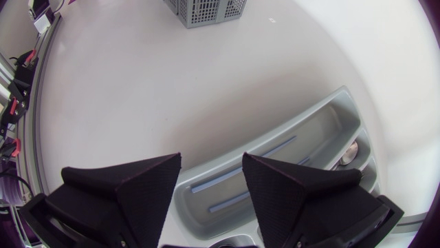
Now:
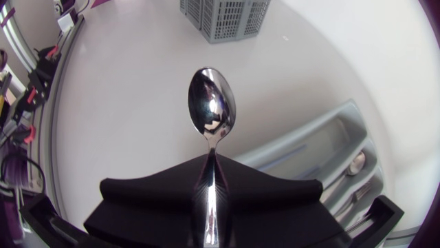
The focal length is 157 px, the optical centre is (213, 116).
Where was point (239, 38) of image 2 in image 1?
[219, 22]
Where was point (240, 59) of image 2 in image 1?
[223, 45]
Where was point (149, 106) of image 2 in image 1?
[126, 104]
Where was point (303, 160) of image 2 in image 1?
[293, 151]
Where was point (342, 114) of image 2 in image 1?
[335, 102]
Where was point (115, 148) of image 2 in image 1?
[97, 152]
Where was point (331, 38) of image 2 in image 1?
[320, 20]
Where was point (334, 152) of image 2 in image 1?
[326, 141]
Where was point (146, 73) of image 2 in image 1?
[122, 67]
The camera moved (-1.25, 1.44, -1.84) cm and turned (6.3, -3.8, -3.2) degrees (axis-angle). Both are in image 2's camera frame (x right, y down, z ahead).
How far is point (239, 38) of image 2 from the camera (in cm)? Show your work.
Match in image 1: (219, 22)
Lens distortion: too large to triangulate
Depth by eye ~ 33.7 cm
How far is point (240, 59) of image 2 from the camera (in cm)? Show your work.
Match in image 1: (223, 45)
Lens distortion: too large to triangulate
Depth by eye ~ 31.0 cm
